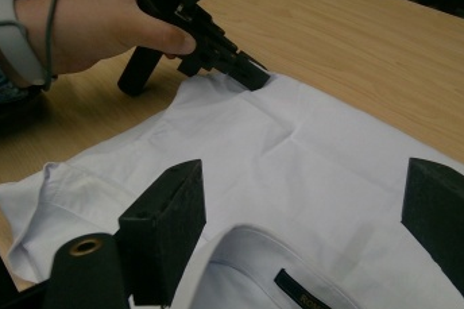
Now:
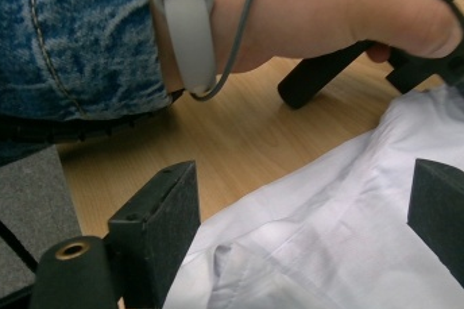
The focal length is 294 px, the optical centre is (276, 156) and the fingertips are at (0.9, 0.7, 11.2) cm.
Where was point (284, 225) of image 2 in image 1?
[101, 155]
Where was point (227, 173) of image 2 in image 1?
[80, 139]
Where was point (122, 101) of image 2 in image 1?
out of view
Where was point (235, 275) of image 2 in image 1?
[60, 176]
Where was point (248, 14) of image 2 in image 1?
[50, 35]
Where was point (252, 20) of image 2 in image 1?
[55, 39]
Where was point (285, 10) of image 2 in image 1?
[73, 32]
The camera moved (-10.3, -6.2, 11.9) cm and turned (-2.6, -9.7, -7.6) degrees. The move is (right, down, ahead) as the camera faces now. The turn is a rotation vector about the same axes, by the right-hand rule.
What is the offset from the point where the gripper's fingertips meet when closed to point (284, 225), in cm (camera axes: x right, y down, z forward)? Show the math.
Same point in image 1: (101, 155)
Lens distortion: small
Without the rotation = (101, 155) rotated by (2.6, 9.7, 7.6) degrees = (165, 124)
Shift in x = 165 - 284 = -119 px
Pixels from centre = 165 - 276 = -111 px
Depth = (focal length * move right - pixels from centre * move ahead) / shift = (294 * (-10.3) - (-111) * 11.9) / (-119) = (-3028.2 - (-1320.9)) / (-119) = -1707.3 / (-119) = 14.3 cm
Right of the camera = (x - centre x) * depth / focal length = (284 - 276) * 14.3 / 294 = 0.4 cm
Down from the camera = (y - centre y) * depth / focal length = (225 - 156) * 14.3 / 294 = 3.4 cm
Offset = (right, down, depth) - fingertips = (0.4, 3.4, 14.3) - (0.9, 0.7, 11.2) = (-0.5, 2.7, 3.1) cm
Would the fingertips close on that exact spot? no
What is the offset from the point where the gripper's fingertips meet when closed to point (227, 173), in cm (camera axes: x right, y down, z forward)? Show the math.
Same point in image 1: (80, 139)
Lens distortion: small
Without the rotation = (80, 139) rotated by (2.6, 9.7, 7.6) degrees = (149, 107)
Shift in x = 149 - 227 = -78 px
Pixels from centre = 149 - 276 = -127 px
Depth = (focal length * move right - pixels from centre * move ahead) / shift = (294 * (-10.3) - (-127) * 11.9) / (-78) = (-3028.2 - (-1511.3)) / (-78) = -1516.9 / (-78) = 19.4 cm
Right of the camera = (x - centre x) * depth / focal length = (227 - 276) * 19.4 / 294 = -3.2 cm
Down from the camera = (y - centre y) * depth / focal length = (173 - 156) * 19.4 / 294 = 1.1 cm
Offset = (right, down, depth) - fingertips = (-3.2, 1.1, 19.4) - (0.9, 0.7, 11.2) = (-4.1, 0.4, 8.2) cm
Would the fingertips close on that exact spot? no
